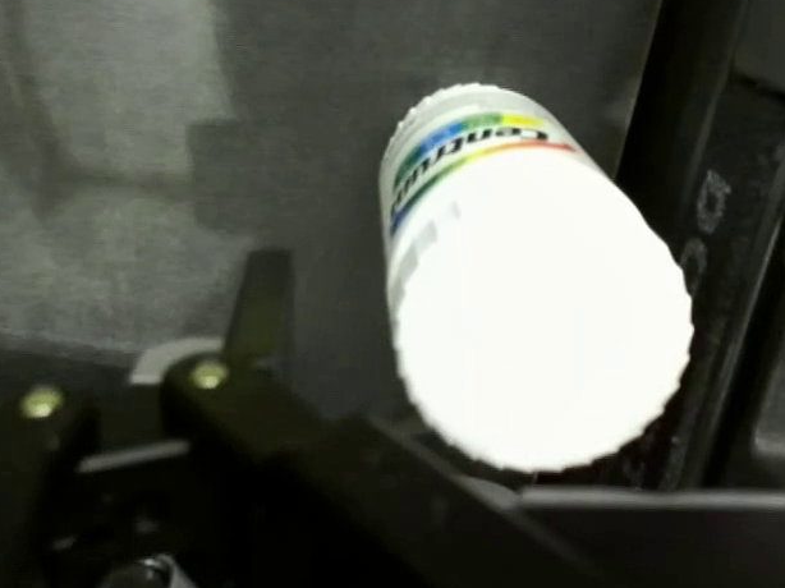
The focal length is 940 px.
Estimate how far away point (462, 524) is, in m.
0.084
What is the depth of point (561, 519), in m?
0.091
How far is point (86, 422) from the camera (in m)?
0.106
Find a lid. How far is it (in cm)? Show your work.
Location: (541, 336)
Opposite edges: (441, 435), (642, 221)
Span in the image = √((642 − 441)² + (435 − 221)²) = 294 px
Physical span ≈ 5.4 cm
Depth = focal length × physical span ÷ span in the image = 940 × 5.4 ÷ 294 = 17.3 cm
